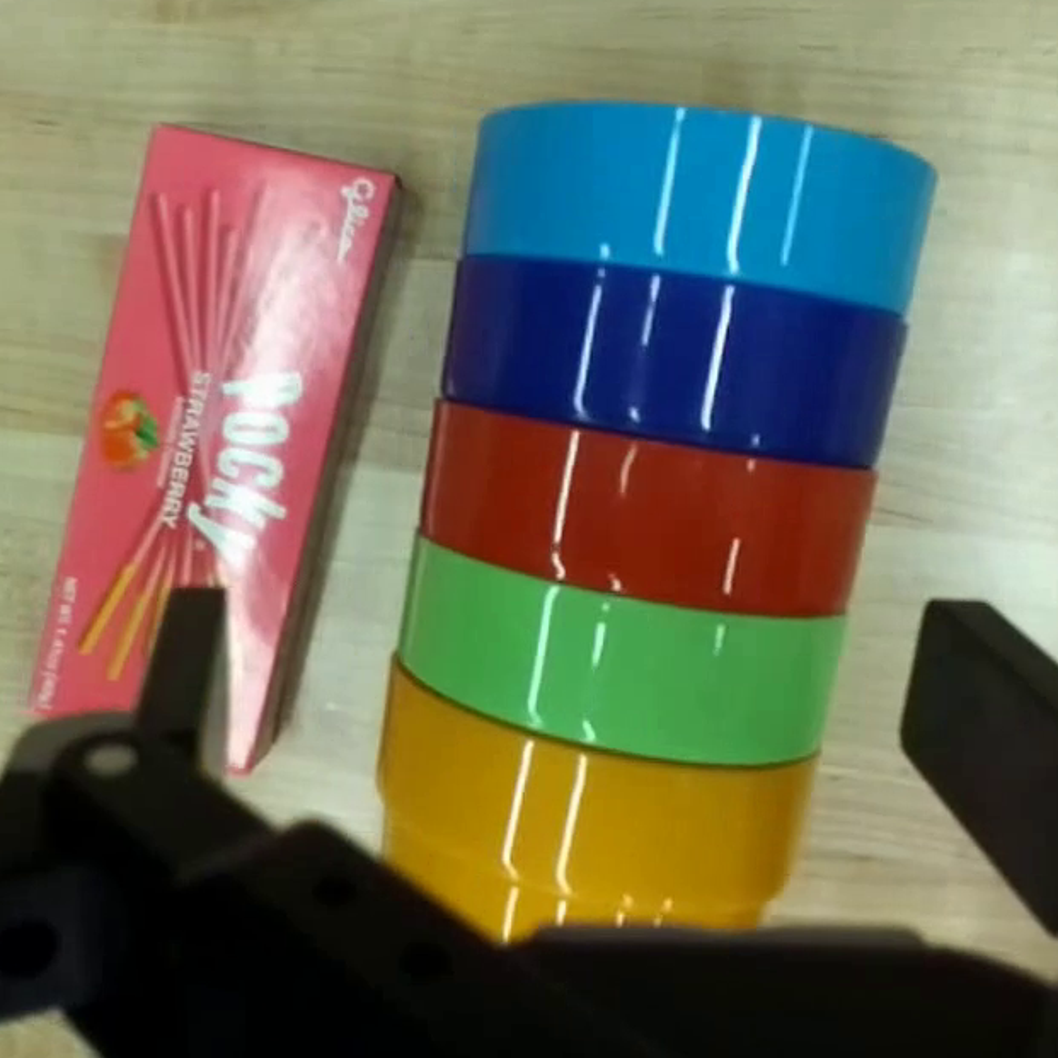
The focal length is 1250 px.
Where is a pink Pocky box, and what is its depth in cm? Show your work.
Position in the image: (237, 421)
Edges: (89, 426), (334, 478)
Size in pixels = sqrt((334 - 89)**2 + (478 - 426)**2) = 250 px
Physical size ~ 6.1 cm
Distance from the camera = focal length * physical size / size in pixels = 1250 * 6.1 / 250 = 30.5 cm
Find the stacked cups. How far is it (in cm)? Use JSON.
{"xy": [646, 518], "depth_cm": 20.2}
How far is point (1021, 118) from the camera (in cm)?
28.5
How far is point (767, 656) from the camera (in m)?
0.207
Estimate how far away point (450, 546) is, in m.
0.218
